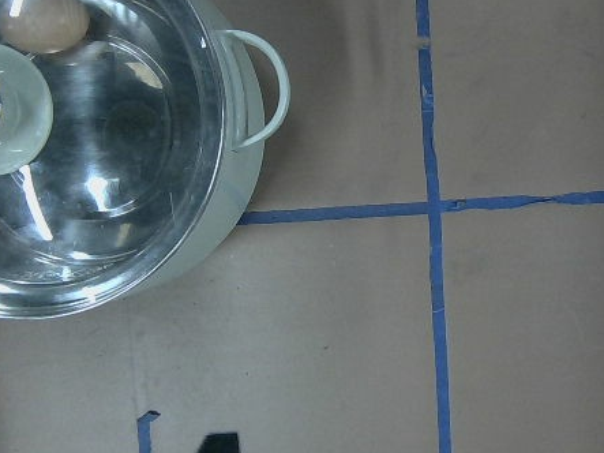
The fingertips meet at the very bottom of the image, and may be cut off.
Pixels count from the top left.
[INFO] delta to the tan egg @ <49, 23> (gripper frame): 0.236 metres left, then 0.161 metres up, then 0.279 metres forward
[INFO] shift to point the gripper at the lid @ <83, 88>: 0.228 metres left, then 0.121 metres up
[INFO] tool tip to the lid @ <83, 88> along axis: 0.306 metres
